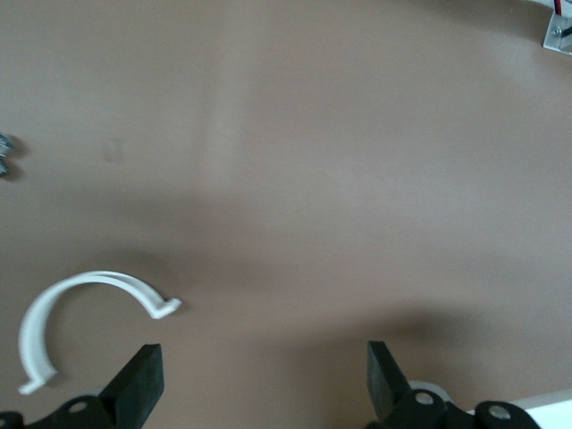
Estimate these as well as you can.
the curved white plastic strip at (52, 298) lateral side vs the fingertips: Left
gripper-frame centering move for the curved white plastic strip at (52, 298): 267 millimeters left, 53 millimeters down
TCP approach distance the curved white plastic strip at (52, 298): 234 millimeters
